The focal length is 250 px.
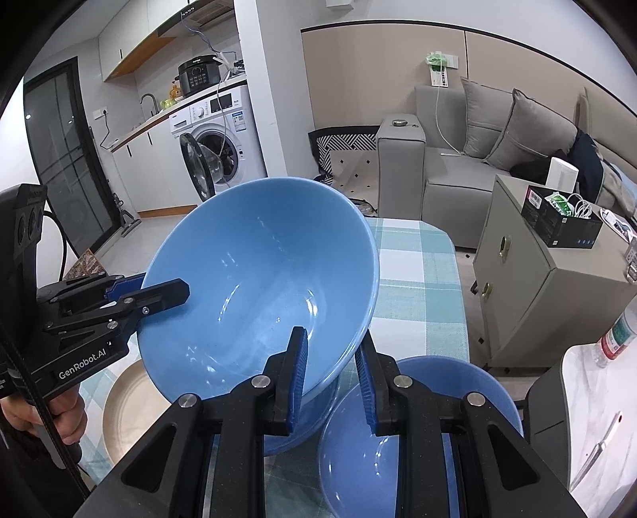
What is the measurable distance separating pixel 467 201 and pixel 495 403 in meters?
0.884

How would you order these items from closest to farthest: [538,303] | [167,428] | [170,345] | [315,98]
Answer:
[167,428] → [170,345] → [538,303] → [315,98]

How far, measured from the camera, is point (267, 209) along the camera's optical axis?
0.186m

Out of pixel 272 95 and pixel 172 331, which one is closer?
pixel 172 331

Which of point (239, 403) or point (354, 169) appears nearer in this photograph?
point (239, 403)

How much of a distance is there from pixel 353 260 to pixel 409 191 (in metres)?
0.878

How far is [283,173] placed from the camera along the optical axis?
126.2 cm

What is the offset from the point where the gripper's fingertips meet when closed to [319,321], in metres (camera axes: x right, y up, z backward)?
(-0.008, 0.004, -0.045)

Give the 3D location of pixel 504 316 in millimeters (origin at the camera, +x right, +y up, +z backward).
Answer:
(444, -103, -501)

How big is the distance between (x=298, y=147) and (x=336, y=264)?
1.419 meters

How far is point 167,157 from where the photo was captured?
4.559 ft

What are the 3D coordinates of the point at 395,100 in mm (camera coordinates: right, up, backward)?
(419, 1117, -1219)

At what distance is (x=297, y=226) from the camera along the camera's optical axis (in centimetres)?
18.6

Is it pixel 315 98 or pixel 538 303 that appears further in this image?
pixel 315 98

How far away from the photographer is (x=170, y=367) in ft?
0.410

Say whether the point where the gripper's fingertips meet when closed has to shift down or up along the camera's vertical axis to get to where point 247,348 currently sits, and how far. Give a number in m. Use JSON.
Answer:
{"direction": "down", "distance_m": 0.021}

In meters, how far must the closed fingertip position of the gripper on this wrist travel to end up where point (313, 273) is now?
0.072

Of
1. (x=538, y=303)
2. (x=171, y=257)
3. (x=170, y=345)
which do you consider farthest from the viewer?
(x=538, y=303)

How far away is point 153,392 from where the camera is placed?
25.7cm

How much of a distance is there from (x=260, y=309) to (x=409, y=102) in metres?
1.609

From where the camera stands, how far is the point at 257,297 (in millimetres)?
203

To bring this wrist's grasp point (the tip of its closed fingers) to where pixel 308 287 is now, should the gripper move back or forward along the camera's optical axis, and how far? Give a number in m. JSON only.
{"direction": "forward", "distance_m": 0.063}

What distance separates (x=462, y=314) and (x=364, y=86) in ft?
5.098

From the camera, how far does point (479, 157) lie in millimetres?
1035

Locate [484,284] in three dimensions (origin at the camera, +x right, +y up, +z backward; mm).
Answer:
(502, -28, -679)

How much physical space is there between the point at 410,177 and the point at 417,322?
0.724m

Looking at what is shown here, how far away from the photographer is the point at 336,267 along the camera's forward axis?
167 mm
